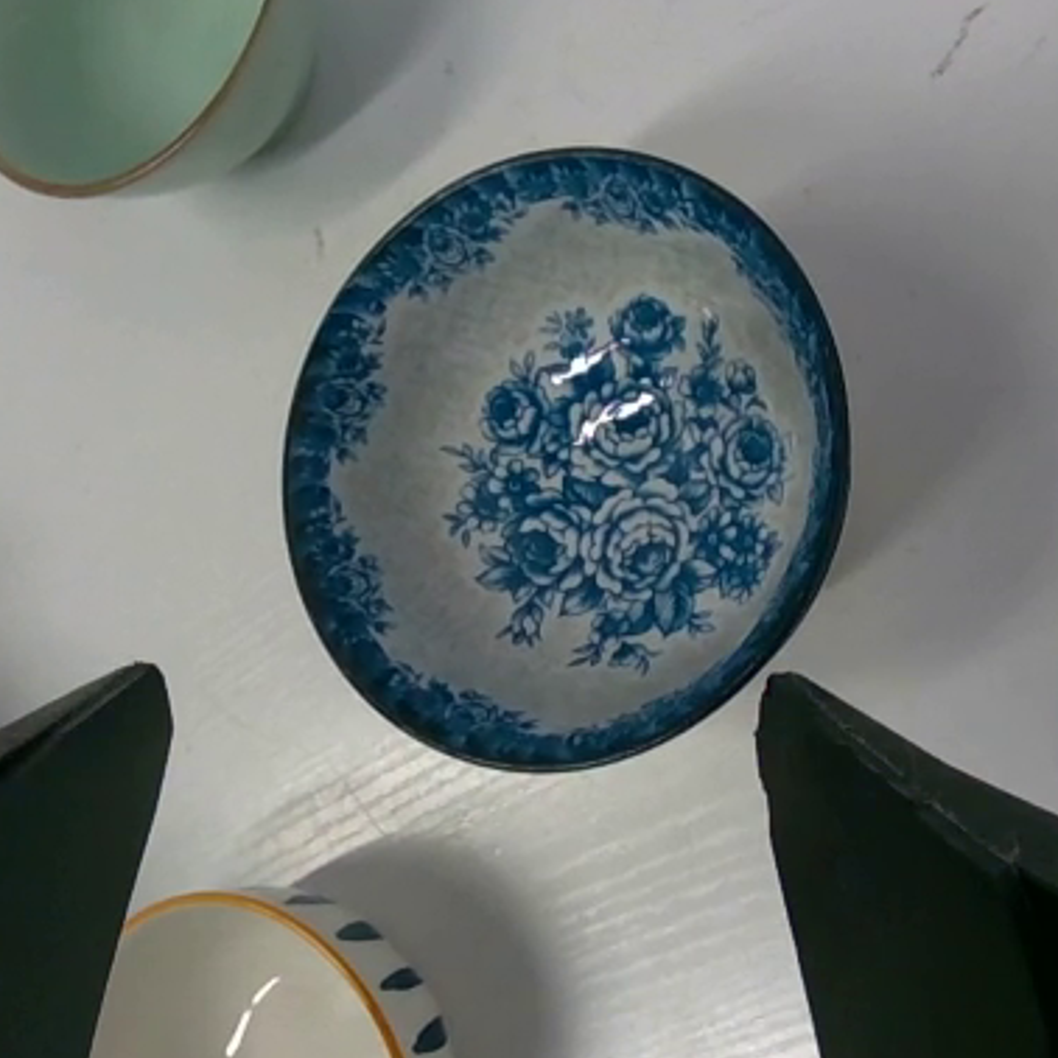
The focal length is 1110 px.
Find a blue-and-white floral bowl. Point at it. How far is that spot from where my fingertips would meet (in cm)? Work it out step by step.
Where the fingertips would meet: pixel (455, 697), depth ≈ 14.9 cm
Blue-and-white floral bowl: pixel (569, 424), depth ≈ 25.6 cm
Ahead = object depth - fingertip depth = 25.6 - 14.9 = 10.7 cm
Right of the fingertips ≈ 2.3 cm
Down from the fingertips ≈ -5.0 cm
Straight-line distance = sqrt(ahead^2 + right^2 + down^2) = sqrt(10.7^2 + 2.3^2 + (-5.0)^2) = 12.0 cm
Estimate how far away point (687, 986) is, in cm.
27.2
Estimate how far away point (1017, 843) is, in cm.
8.6
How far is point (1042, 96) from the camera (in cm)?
25.0
